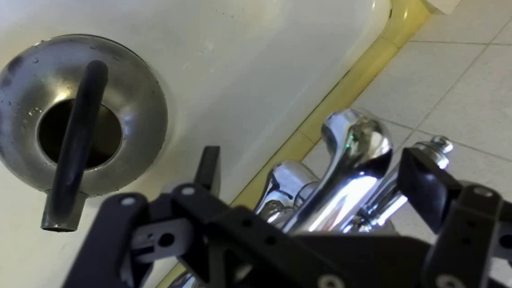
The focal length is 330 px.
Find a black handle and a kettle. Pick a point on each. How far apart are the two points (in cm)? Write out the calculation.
Black handle: at (76, 144), depth ≈ 23.3 cm
Kettle: at (78, 114), depth ≈ 23.9 cm
Difference across the image ≈ 2.2 cm
Depth difference = 23.9 - 23.3 = 0.6 cm
Straight-line distance = √(difference across the image² + depth difference²) = √(2.2² + 0.6²) = 2.3 cm
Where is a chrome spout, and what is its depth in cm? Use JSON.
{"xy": [354, 133], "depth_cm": 15.3}
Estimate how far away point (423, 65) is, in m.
0.349
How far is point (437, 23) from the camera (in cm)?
37.6
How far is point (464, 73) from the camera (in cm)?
30.6
